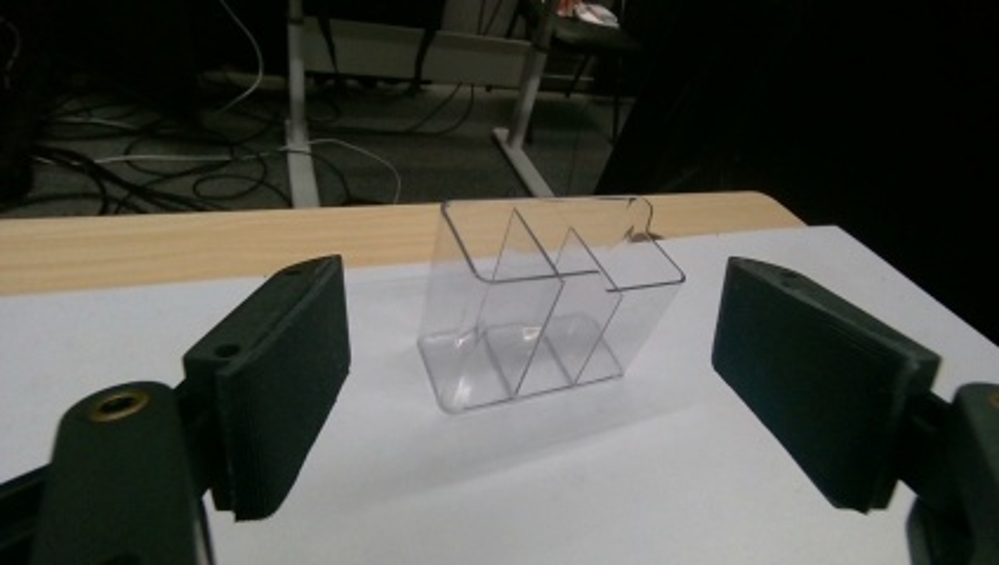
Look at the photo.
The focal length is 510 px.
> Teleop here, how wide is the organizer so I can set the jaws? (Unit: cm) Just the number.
13.9
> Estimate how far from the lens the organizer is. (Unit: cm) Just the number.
24.2
